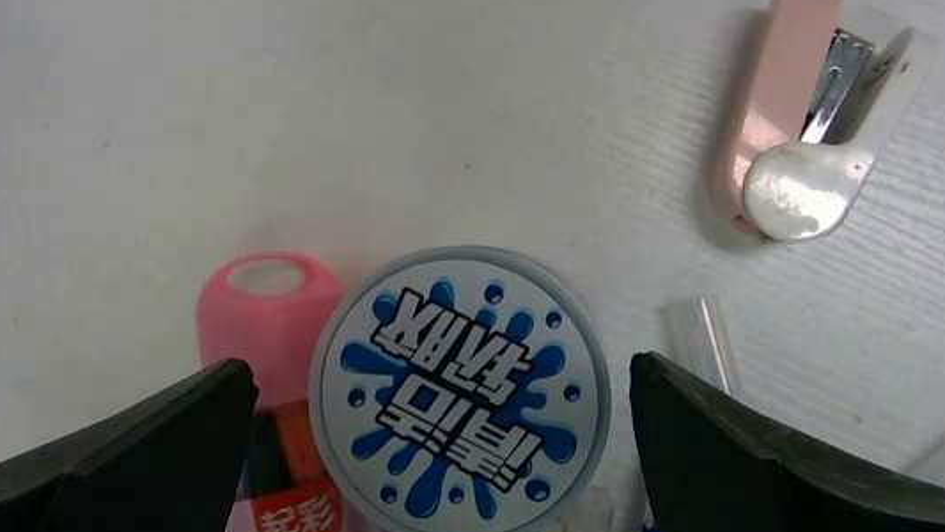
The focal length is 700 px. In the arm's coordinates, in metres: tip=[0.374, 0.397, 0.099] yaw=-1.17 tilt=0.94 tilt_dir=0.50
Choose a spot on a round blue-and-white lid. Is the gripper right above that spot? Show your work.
Round blue-and-white lid: pixel (461, 399)
Spot straight below the gripper: (439, 370)
Gap right in the image ≈ 0.005 m
Gap up in the image ≈ -0.005 m
Image right, in the arm's axes = (cos(yaw), sin(yaw)) = (cos(-1.17), sin(-1.17)) = (0.390, -0.921)
Image up, in the arm's axes = (-sin(yaw), cos(yaw)) = (0.921, 0.390)
Move = gap right × image right + gap up × image up = 0.005 × (0.390, -0.921) + (-0.005) × (0.921, 0.390) = (-0.003, -0.007) m
Target = tip + move = (0.374, 0.397) + (-0.003, -0.007) = (0.371, 0.390) m
Distance to move = √((-0.003)² + (-0.007)²) = 0.008 m
Lined up (within 0.02 m)? 0.008 < 0.02, so yes
